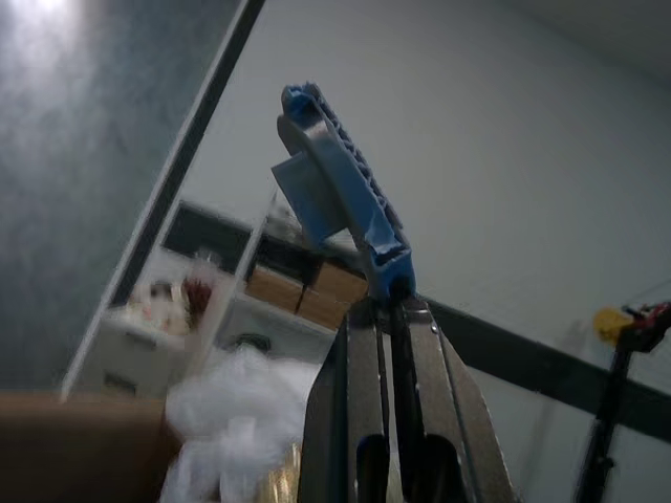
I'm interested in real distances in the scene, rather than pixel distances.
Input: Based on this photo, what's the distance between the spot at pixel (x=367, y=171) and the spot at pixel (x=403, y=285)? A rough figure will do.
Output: Around 38 mm
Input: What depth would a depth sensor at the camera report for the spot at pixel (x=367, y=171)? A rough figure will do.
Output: Around 125 mm
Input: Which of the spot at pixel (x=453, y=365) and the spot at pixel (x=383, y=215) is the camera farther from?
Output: The spot at pixel (x=383, y=215)
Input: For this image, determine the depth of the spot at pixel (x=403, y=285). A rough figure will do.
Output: Around 105 mm
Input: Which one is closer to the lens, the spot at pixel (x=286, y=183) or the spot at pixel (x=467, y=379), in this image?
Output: The spot at pixel (x=467, y=379)
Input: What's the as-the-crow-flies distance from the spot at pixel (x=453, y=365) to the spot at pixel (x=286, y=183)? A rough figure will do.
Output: Around 87 mm
